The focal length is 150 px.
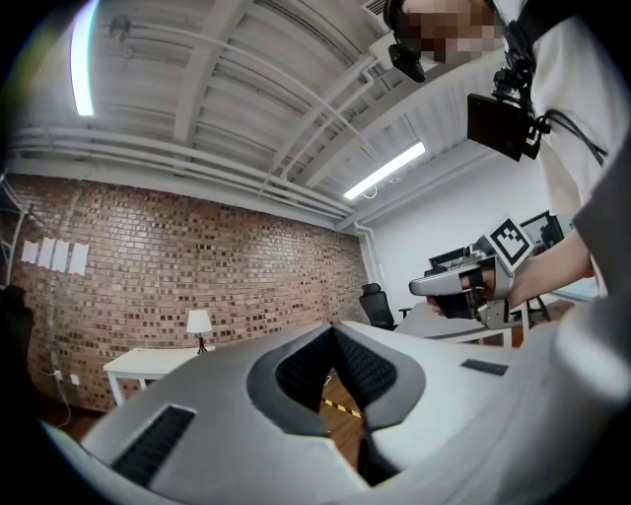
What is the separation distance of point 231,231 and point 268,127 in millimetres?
1247

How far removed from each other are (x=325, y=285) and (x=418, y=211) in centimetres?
212.9

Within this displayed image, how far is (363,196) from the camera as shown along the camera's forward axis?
2.838 meters

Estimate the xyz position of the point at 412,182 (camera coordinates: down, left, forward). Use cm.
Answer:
(-99.8, -137.3, 194.1)

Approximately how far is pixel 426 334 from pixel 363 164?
2229 millimetres

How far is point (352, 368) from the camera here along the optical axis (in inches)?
2.80

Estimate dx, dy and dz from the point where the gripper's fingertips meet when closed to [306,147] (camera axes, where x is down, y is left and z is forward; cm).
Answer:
(-106.9, 16.7, 120.5)

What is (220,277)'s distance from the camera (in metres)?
1.341

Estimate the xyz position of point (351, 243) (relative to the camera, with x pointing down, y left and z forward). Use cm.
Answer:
(-11.8, -63.2, 313.6)

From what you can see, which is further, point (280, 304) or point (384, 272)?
point (384, 272)

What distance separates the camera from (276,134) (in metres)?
1.412

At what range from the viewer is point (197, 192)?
1.373m

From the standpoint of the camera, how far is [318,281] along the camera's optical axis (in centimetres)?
220.4

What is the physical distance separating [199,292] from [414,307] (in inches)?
90.59

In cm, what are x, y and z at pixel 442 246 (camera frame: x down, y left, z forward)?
(-4.2, -203.2, 211.1)

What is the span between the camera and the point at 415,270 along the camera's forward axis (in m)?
2.395

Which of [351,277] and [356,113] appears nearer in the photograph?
[356,113]

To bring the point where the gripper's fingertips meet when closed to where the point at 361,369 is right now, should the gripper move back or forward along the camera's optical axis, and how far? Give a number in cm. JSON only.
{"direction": "back", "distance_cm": 4.2}

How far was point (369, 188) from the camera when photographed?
104.51 inches

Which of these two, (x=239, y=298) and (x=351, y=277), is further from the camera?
(x=351, y=277)

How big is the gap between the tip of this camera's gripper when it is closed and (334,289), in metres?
2.342

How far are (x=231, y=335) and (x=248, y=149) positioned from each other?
210.5 cm

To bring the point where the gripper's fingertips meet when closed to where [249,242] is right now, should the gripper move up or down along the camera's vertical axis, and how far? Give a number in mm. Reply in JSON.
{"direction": "up", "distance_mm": 132}

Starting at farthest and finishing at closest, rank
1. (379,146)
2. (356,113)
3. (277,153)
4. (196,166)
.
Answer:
(379,146), (277,153), (356,113), (196,166)

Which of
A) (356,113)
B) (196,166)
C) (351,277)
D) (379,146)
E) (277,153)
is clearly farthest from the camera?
(351,277)

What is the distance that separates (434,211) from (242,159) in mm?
3102

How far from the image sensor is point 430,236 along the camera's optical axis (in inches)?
88.72
